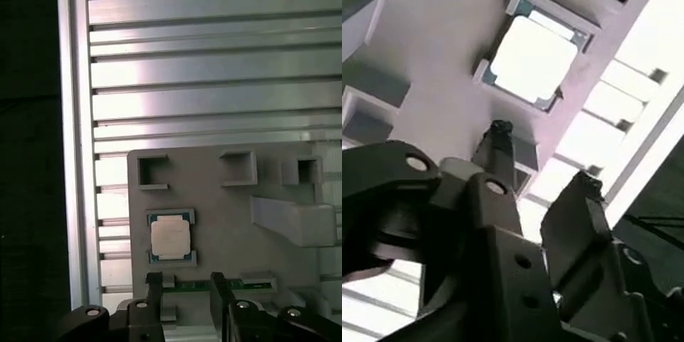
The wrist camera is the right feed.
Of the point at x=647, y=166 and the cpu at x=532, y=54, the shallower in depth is the cpu at x=532, y=54.
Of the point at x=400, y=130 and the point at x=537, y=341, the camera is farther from the point at x=400, y=130.
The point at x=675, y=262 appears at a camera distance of 145 cm.
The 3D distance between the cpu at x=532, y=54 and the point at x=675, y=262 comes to 129 cm.
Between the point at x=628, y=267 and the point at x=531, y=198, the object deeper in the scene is the point at x=531, y=198.
